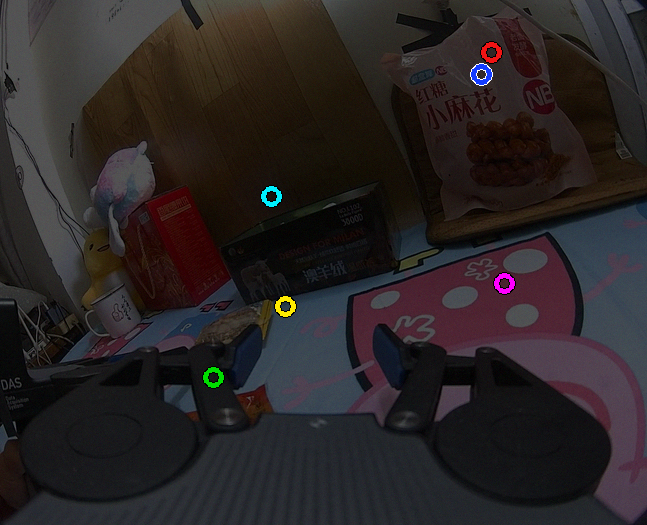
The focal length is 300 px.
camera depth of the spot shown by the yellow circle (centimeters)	33
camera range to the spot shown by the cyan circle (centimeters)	50
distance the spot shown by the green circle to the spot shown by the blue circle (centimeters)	38
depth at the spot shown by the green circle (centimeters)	7
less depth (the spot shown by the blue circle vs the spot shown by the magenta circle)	spot shown by the magenta circle
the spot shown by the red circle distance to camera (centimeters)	24
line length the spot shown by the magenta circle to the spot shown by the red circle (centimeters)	27
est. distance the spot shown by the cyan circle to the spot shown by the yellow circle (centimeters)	24
